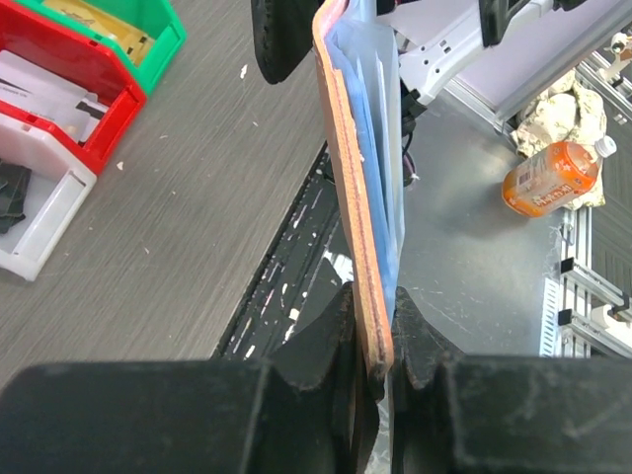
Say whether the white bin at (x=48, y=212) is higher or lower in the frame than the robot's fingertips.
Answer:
In the frame, the white bin at (x=48, y=212) appears higher than the robot's fingertips.
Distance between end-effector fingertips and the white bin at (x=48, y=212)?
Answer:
Distance from the fingertips to the white bin at (x=48, y=212): 389 mm.
